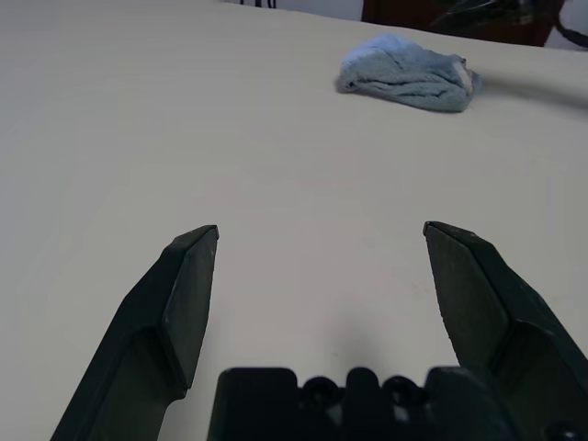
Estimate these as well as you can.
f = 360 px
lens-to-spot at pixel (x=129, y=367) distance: 0.069 m
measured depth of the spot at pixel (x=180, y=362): 0.080 m
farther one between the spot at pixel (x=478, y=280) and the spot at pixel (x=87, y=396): The spot at pixel (x=478, y=280)
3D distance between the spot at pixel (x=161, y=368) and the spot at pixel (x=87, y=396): 0.021 m
